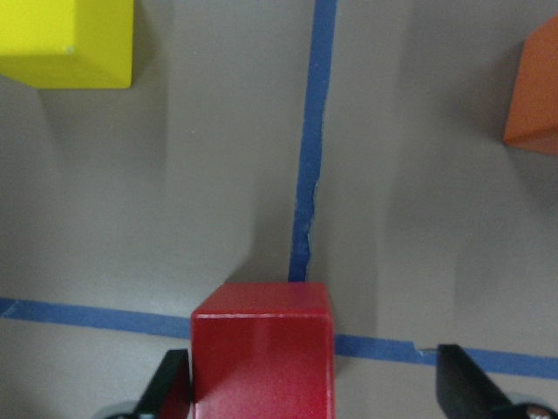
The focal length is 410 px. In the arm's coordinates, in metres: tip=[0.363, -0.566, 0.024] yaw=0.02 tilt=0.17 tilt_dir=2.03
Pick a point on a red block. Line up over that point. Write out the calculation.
Red block: at (262, 336)
Spot straight below the gripper: (310, 355)
Offset right in the picture ≈ -0.016 m
Offset up in the picture ≈ 0.013 m
Picture right, in the arm's axes = (cos(yaw), sin(yaw)) = (cos(0.02), sin(0.02)) = (1.000, 0.020)
Picture up, in the arm's axes = (-sin(yaw), cos(yaw)) = (-0.020, 1.000)
Move = offset right × picture right + offset up × picture up = -0.016 × (1.000, 0.020) + 0.013 × (-0.020, 1.000) = (-0.016, 0.013) m
New position = tip + move = (0.363, -0.566) + (-0.016, 0.013) = (0.347, -0.553) m
Distance to move = √((-0.016)² + 0.013²) = 0.021 m
Lined up before the move (within 0.02 m)? 0.021 ≥ 0.02, so no
